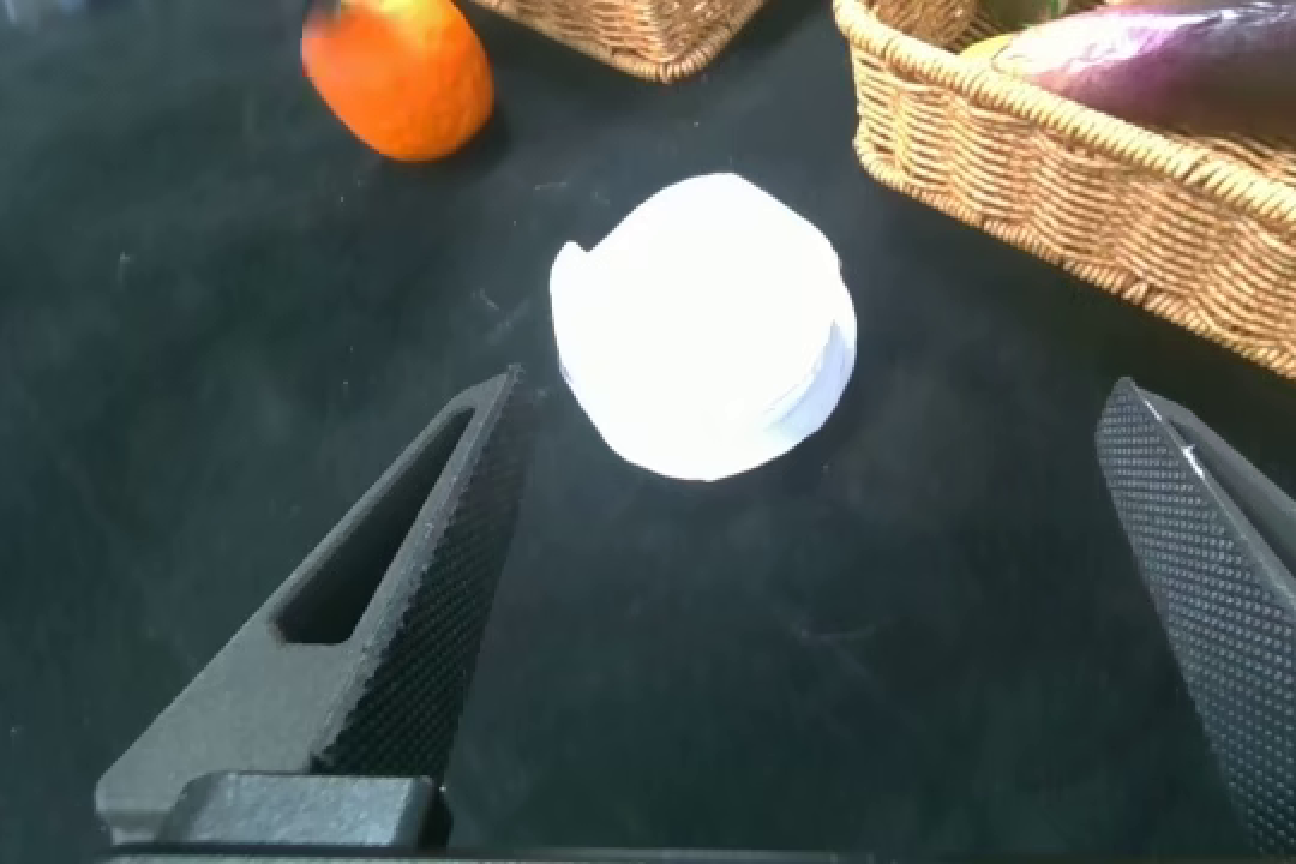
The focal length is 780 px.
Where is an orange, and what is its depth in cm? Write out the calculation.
Location: (397, 70)
Edges: (310, 80), (490, 80)
Span in pixels = 490 - 310 = 180 px
Actual span ~ 7.3 cm
Depth = focal length * actual span / span in pixels = 780 * 7.3 / 180 = 31.6 cm
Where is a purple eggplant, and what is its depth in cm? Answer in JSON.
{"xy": [1251, 68], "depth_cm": 24.0}
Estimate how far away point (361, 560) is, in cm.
9.2
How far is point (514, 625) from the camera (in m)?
0.267
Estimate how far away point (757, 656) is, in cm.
24.4
